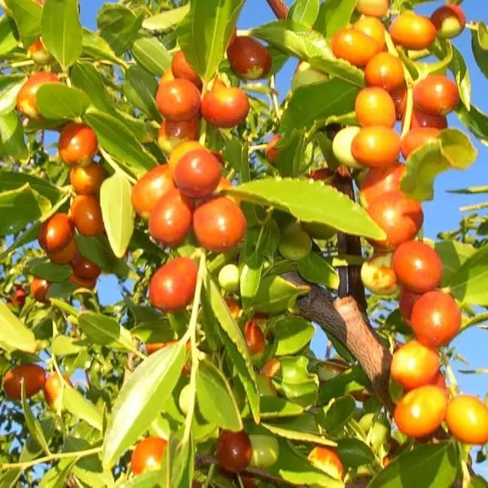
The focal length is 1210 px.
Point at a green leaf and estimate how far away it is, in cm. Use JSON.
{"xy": [311, 204], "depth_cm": 46.0}
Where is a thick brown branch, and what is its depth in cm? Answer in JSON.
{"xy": [349, 333], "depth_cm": 56.5}
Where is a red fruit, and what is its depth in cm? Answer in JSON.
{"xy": [436, 318], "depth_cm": 47.8}
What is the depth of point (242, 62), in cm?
53.9
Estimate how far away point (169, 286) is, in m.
0.48
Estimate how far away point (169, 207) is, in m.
0.49
